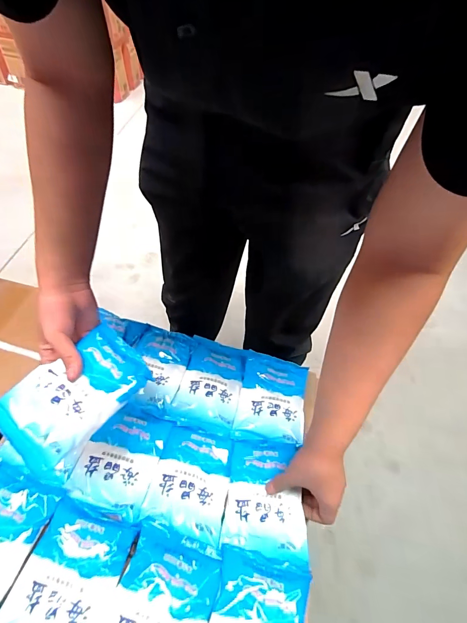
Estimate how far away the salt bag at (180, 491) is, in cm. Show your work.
Endpoints: (228, 438), (201, 551)
Real span ~ 17.1 cm
Apparent span = sqrt((228 - 201)**2 + (551 - 438)**2) = 116 px
Focal length ~ 330 px
Depth = focal length * real span / apparent span = 330 * 17.1 / 116 = 48.6 cm
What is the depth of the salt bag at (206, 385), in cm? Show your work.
Endpoints: (224, 345), (200, 427)
Real span ~ 15.2 cm
Apparent span = sqrt((224 - 200)**2 + (427 - 345)**2) = 85 px
Depth = focal length * real span / apparent span = 330 * 15.2 / 85 = 59.0 cm
